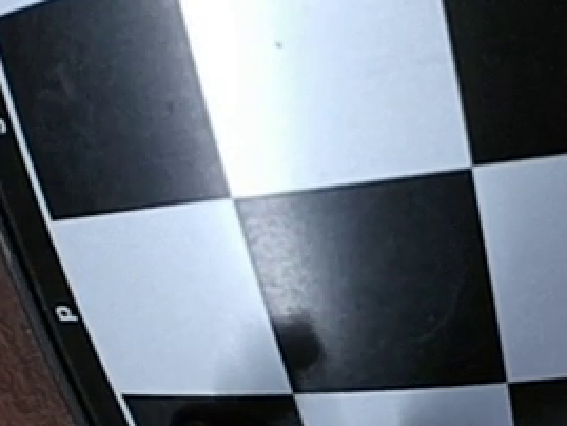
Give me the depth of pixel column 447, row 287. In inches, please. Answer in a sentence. The estimated depth of pixel column 447, row 287 from the camera is 3.5 in.
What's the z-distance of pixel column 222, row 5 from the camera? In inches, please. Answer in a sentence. Seen from the camera, pixel column 222, row 5 lies at a depth of 3.3 in.
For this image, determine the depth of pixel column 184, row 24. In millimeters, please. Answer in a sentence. Pixel column 184, row 24 appears at a camera distance of 86 mm.
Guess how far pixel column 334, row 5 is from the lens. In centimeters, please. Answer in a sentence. Pixel column 334, row 5 is at a depth of 8.0 cm.
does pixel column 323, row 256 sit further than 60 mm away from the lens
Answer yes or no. yes
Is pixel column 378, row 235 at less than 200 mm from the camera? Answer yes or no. yes
